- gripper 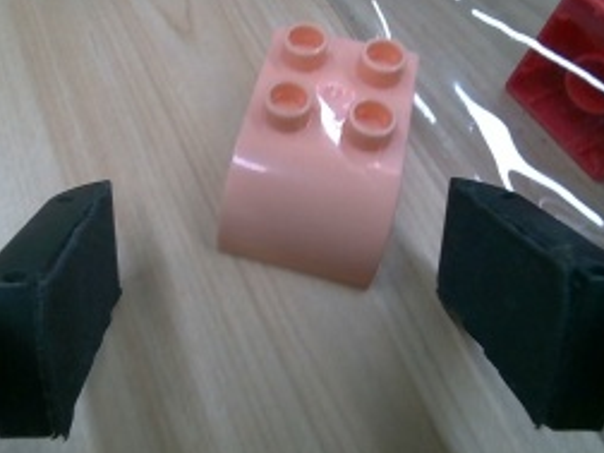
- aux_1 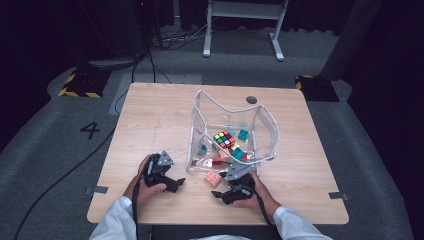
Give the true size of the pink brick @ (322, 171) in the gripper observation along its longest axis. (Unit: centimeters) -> 5.0
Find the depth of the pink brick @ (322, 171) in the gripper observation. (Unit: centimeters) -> 9.5
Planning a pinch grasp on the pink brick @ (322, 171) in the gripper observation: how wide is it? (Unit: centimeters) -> 3.1
